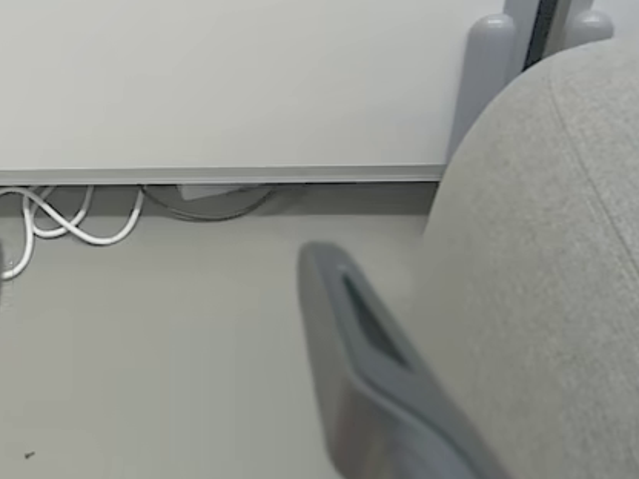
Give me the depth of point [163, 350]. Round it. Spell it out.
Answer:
twenty-seven inches
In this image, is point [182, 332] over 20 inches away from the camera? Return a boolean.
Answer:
true
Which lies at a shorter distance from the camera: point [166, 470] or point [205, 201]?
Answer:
point [166, 470]
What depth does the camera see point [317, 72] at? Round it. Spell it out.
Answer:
twenty-eight inches
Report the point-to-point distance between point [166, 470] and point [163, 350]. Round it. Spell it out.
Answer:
five inches
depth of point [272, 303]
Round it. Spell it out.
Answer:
twenty-nine inches
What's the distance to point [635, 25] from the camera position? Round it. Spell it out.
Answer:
twenty-eight inches
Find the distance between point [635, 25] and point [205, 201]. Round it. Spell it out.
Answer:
seventeen inches
